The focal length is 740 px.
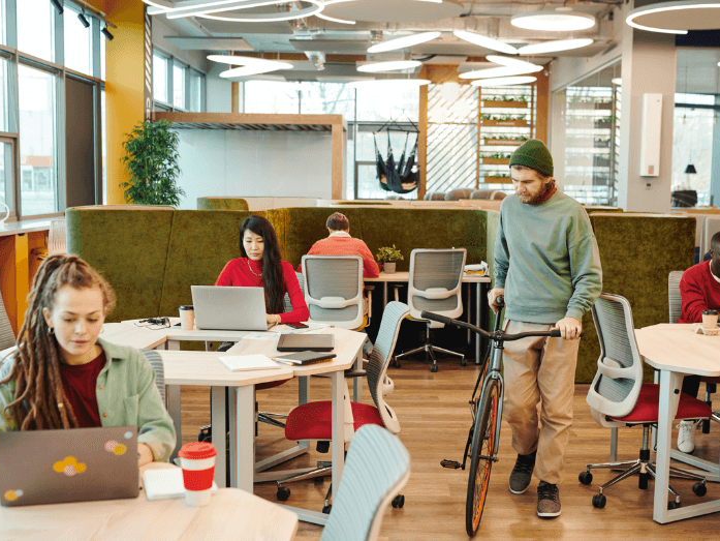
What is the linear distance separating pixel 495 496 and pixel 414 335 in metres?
3.76

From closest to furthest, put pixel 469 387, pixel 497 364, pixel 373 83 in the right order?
pixel 497 364, pixel 469 387, pixel 373 83

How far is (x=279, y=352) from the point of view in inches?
131

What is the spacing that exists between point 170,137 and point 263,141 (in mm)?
2141

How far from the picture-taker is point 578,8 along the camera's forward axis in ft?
35.6

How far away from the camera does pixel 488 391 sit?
3.12 metres

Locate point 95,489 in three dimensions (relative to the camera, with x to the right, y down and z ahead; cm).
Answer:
(-60, 50, 171)

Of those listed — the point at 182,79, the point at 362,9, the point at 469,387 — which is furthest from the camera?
the point at 182,79

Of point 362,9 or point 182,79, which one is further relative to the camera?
point 182,79

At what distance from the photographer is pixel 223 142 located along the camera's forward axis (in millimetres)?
13861

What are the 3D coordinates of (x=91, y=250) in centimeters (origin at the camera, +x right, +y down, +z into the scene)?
(-207, -15, 581)

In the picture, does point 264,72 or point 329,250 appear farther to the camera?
point 264,72

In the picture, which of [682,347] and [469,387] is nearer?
[682,347]

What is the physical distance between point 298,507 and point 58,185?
28.2 ft

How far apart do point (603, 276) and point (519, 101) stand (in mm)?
10659

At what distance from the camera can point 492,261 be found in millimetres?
6797

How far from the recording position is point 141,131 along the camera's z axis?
11.7 meters

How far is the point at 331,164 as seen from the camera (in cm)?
1388

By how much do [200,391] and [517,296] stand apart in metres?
3.12

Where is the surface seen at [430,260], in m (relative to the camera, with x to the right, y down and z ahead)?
(0.61, -0.09, 6.40)

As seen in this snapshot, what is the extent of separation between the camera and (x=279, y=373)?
2.98 metres

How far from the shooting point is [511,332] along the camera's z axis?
3.50 metres

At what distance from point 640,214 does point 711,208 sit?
27.5 feet
